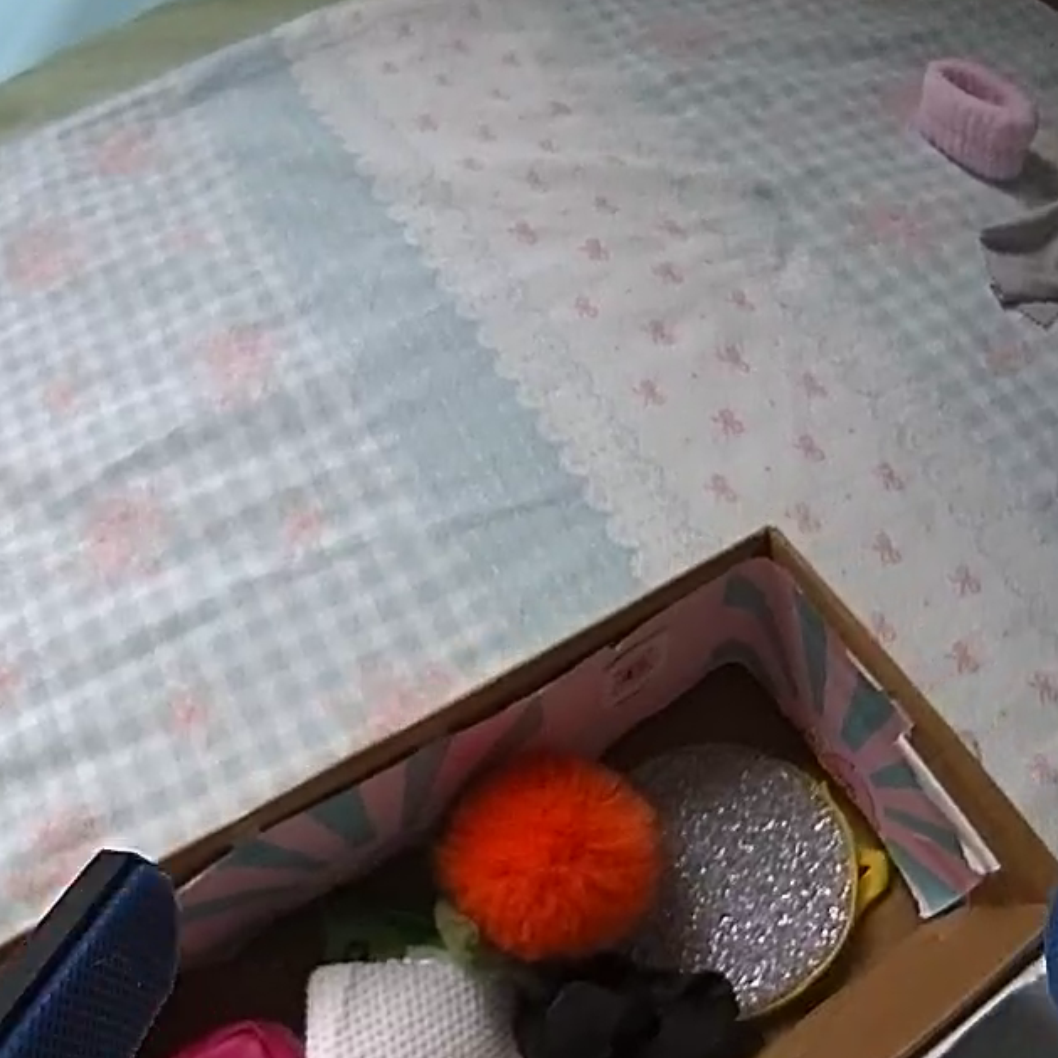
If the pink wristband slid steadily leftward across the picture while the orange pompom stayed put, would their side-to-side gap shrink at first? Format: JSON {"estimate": "yes"}
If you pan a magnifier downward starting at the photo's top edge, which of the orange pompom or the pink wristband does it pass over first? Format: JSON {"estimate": "the pink wristband"}
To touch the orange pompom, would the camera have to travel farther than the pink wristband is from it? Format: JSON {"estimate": "no"}
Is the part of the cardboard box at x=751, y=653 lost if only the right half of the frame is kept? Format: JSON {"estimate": "no"}
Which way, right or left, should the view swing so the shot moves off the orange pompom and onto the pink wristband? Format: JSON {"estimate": "right"}
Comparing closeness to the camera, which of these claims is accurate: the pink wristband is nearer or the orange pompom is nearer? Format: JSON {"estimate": "the orange pompom is nearer"}
